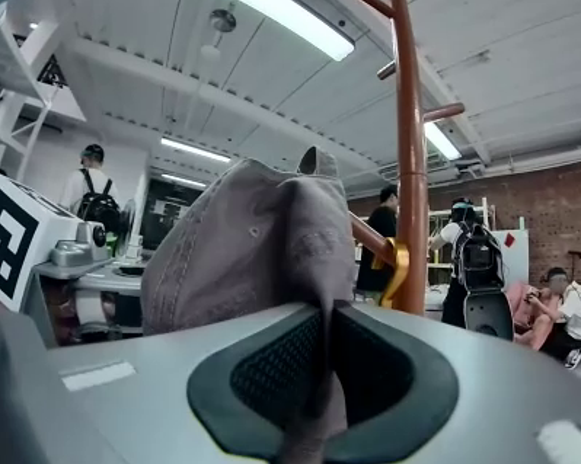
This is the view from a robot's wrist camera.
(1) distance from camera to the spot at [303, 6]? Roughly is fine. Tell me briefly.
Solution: In camera coordinates, the spot at [303, 6] has a depth of 0.93 metres.
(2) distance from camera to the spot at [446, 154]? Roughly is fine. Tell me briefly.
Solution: In camera coordinates, the spot at [446, 154] has a depth of 2.24 metres.
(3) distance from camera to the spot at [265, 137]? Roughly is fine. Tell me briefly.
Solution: In camera coordinates, the spot at [265, 137] has a depth of 3.52 metres.
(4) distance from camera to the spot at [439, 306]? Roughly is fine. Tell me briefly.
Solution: In camera coordinates, the spot at [439, 306] has a depth of 1.64 metres.
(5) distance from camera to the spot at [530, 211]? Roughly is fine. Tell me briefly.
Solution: In camera coordinates, the spot at [530, 211] has a depth of 2.07 metres.
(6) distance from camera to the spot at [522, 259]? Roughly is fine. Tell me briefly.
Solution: In camera coordinates, the spot at [522, 259] has a depth of 1.89 metres.
